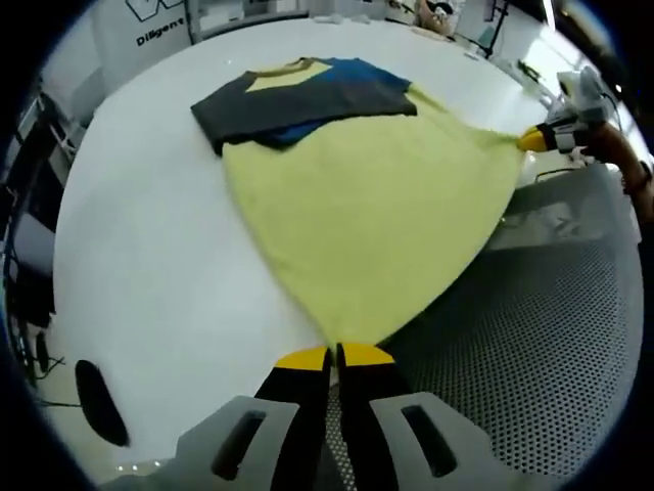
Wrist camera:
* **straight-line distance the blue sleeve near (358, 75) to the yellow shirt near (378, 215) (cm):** 29
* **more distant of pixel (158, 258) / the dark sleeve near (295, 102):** dark sleeve near (295, 102)
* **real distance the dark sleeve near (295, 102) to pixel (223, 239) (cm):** 20
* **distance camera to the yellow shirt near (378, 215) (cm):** 17
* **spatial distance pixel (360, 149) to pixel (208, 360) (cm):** 24
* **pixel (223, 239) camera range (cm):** 16
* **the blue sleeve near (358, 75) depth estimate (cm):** 29
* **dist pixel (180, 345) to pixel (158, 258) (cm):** 8
